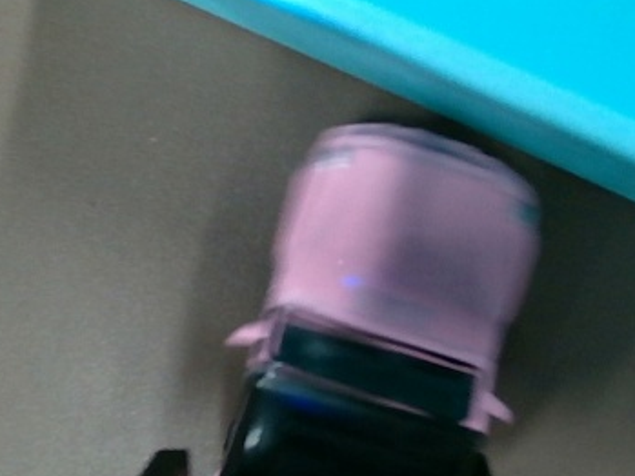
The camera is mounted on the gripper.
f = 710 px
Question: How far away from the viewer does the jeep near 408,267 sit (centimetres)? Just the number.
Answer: 13.9

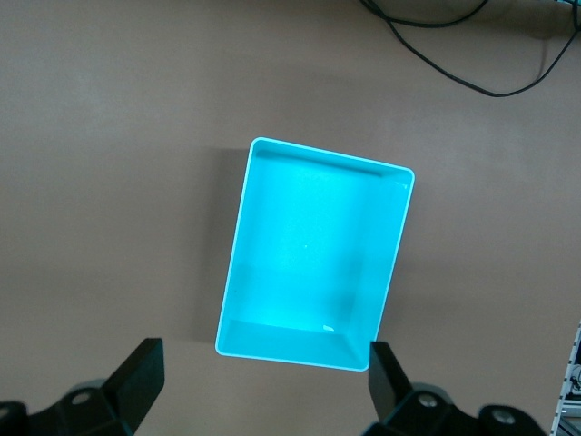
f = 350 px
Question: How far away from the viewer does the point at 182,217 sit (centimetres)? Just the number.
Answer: 57.9

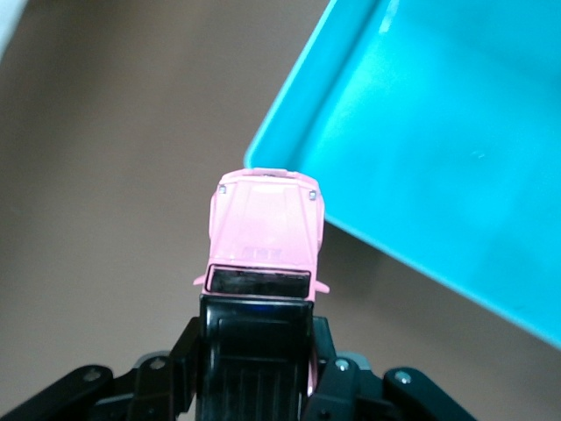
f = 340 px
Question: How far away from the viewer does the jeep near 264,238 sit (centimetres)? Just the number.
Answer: 14.6

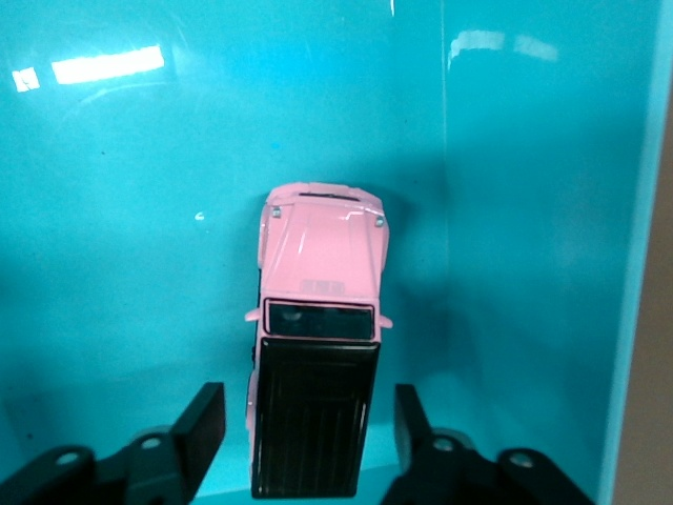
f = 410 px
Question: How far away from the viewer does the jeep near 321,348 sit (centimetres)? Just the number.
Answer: 14.4

